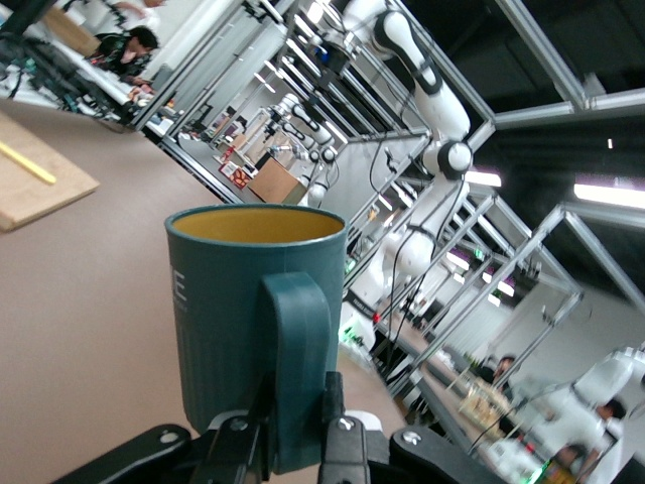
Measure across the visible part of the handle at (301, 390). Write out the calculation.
Real size ≈ 6.9 cm
Edge pixels: (289, 273), (310, 464)
Apparent size = sqrt((310 - 289)^2 + (464 - 273)^2) = 192 px
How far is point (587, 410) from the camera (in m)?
1.52
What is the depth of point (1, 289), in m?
0.38
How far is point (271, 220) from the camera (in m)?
0.20
